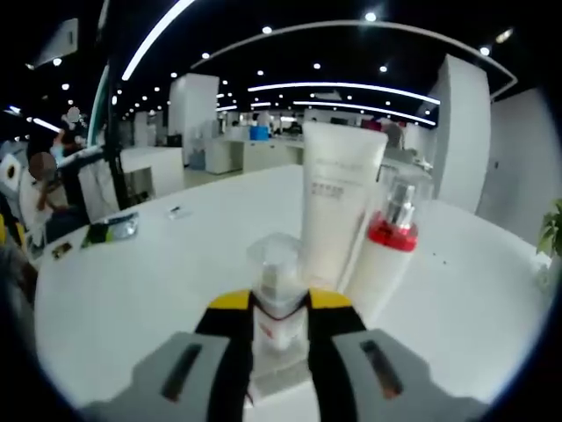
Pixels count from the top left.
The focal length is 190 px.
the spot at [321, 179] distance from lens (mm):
125
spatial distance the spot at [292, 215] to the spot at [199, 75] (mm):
4768
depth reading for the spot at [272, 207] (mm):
442
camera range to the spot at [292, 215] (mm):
409
